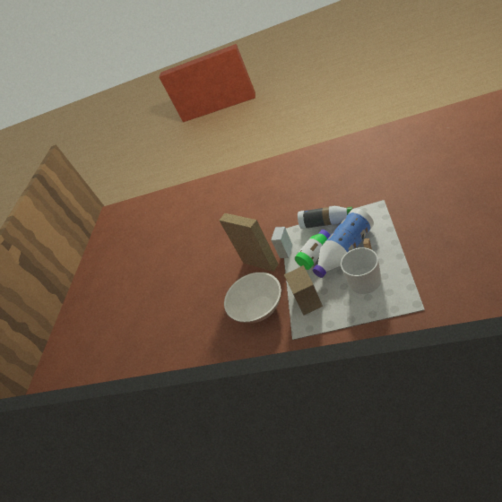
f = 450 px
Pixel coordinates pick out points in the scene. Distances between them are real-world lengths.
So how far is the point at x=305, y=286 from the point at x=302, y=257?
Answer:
12.6 cm
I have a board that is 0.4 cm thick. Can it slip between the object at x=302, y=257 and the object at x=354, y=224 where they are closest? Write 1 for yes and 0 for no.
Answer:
1
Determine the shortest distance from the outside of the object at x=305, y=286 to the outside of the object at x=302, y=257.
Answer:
4.7 cm
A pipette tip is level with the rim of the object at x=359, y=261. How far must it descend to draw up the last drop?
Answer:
6.4 cm
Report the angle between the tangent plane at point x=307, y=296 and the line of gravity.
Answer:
0°
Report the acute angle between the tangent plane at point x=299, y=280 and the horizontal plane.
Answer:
0°
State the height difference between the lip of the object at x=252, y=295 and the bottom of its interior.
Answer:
4.8 cm
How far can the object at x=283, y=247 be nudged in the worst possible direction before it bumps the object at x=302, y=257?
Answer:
3.8 cm
